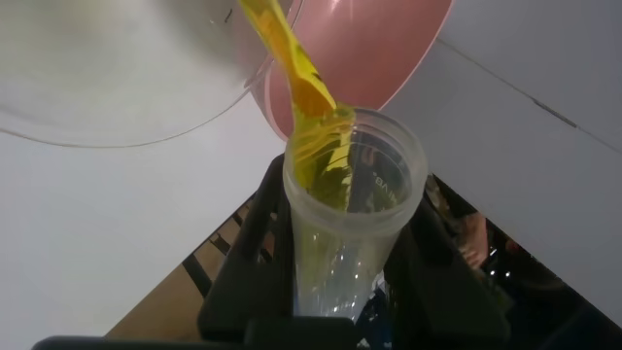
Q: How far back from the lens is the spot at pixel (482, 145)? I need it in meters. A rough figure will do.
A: 0.42 meters
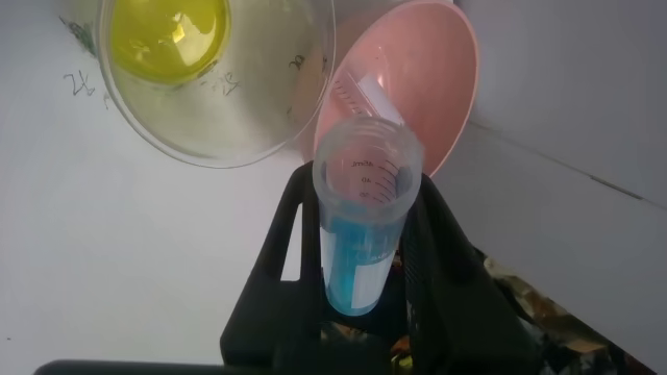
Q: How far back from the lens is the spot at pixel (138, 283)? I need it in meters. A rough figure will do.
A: 0.26 meters
